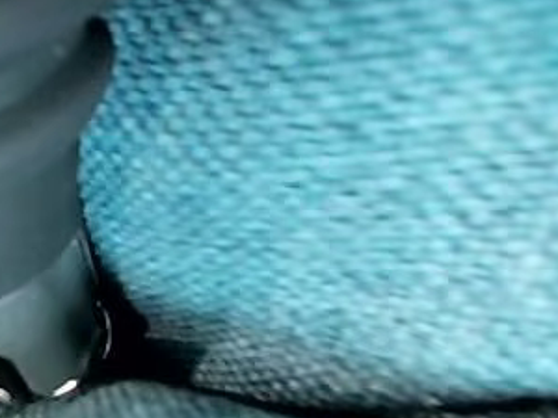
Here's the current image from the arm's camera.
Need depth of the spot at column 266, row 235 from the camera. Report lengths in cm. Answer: 7 cm.
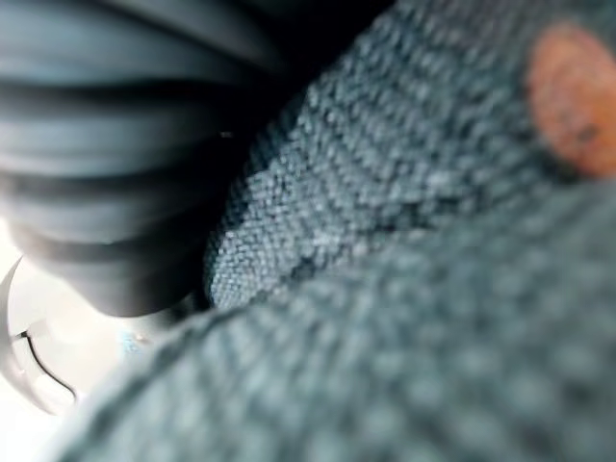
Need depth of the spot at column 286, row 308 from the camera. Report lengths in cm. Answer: 7 cm.
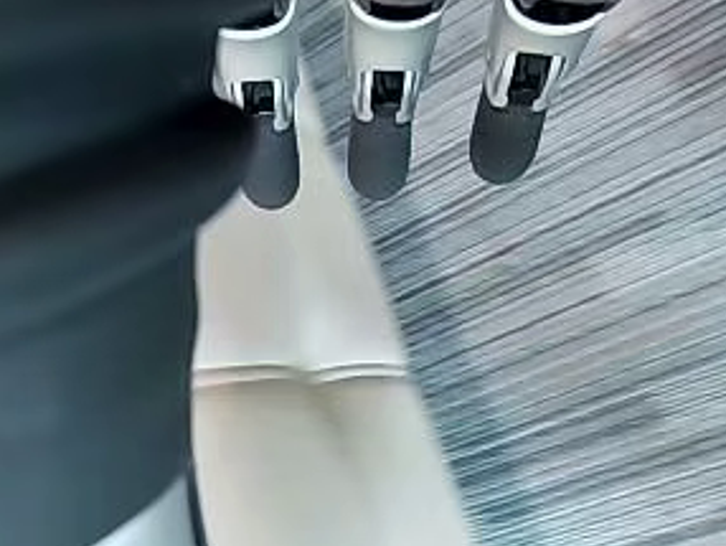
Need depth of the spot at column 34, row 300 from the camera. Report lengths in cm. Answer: 6 cm.
